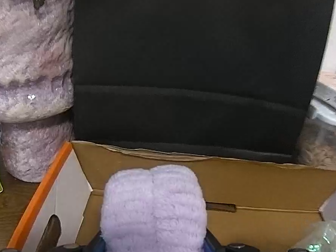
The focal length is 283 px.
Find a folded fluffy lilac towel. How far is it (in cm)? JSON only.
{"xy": [153, 227], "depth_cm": 12.3}
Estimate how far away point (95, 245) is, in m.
0.115
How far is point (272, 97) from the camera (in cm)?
27.2
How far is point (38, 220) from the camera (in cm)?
21.0
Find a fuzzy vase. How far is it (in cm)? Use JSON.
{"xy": [25, 71], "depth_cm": 23.8}
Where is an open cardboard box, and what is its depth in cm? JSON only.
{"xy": [267, 183], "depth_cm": 29.4}
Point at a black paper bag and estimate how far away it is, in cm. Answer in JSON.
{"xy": [203, 37], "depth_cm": 24.5}
